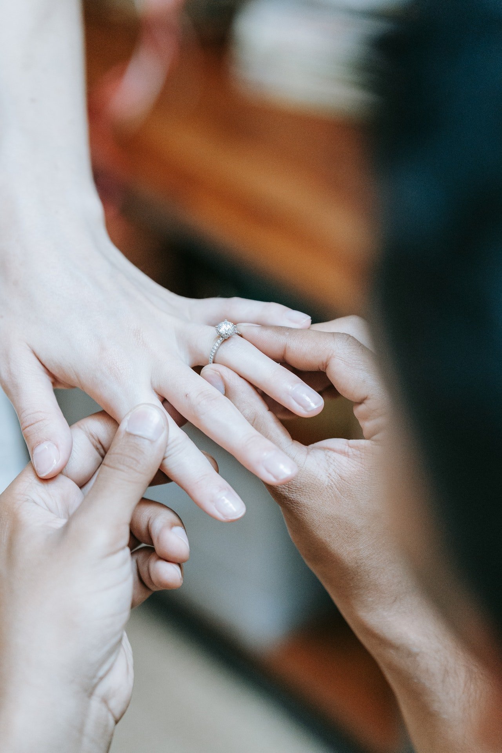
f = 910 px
### What's the camera depth reading for the silver ring setting? No need to be exact. Tell me briefly.
362mm or so.

